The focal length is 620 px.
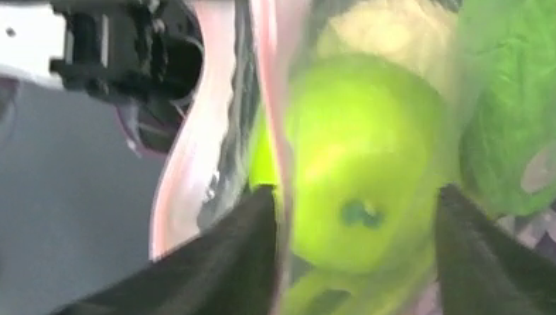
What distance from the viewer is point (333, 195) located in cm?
14.3

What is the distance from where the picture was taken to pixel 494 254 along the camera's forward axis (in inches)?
3.76

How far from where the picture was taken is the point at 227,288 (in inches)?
3.82

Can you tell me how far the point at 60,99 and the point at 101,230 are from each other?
7.13 inches

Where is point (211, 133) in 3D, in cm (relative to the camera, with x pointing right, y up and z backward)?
(-2.0, 0.8, -19.3)

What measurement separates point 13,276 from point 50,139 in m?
0.176

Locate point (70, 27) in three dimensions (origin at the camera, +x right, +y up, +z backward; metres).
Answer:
(-0.159, 0.102, -0.495)

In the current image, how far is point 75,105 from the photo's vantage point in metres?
0.755

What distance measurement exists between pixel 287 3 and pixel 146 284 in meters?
0.076

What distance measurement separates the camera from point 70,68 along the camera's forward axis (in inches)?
19.43

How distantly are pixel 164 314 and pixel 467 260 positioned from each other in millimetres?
52

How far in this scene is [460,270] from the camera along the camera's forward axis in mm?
111

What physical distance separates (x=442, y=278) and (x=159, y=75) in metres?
0.448

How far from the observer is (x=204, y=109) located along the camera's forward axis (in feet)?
0.649

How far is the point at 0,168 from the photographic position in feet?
2.802

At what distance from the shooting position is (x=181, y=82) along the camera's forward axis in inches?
22.61

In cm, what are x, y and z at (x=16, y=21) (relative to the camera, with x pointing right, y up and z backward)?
(-19.4, 10.3, -48.2)
